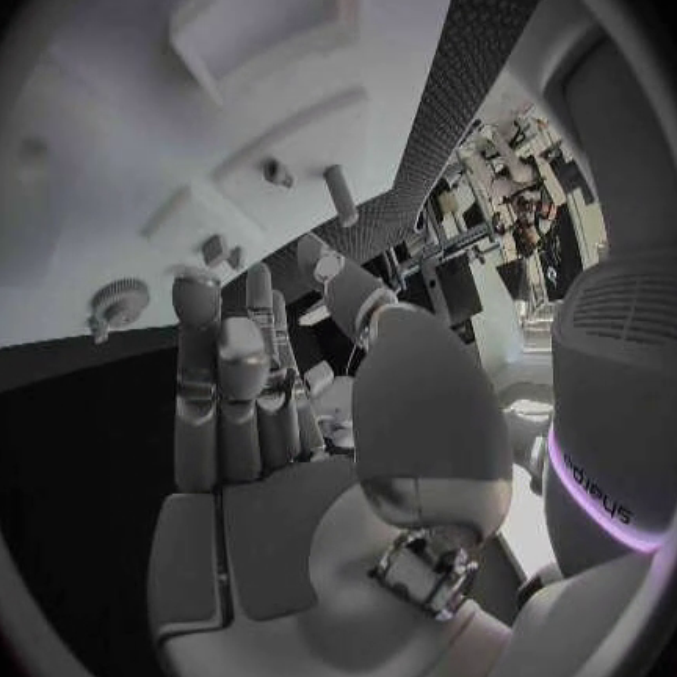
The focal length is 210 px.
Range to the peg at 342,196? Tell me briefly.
About 15.5 cm from the camera.
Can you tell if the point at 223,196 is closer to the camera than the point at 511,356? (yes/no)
yes
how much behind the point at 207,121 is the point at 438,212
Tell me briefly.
It's 96.3 cm farther away.
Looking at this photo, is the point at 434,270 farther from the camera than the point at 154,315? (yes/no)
yes
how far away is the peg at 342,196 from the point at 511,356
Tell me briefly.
Around 345.5 cm.
